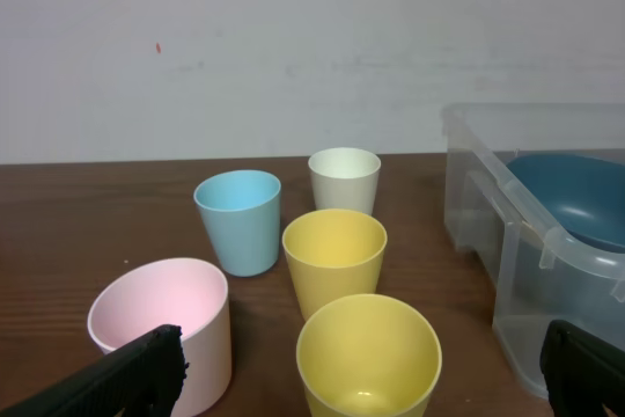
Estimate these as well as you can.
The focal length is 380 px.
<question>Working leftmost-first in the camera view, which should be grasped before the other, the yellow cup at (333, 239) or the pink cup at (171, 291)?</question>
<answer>the pink cup</answer>
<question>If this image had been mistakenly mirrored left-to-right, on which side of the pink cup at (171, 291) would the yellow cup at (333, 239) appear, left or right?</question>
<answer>left</answer>
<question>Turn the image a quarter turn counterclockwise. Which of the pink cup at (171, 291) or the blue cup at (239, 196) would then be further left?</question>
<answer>the blue cup</answer>
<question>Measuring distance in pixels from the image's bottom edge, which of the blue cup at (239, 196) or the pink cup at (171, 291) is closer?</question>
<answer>the pink cup</answer>
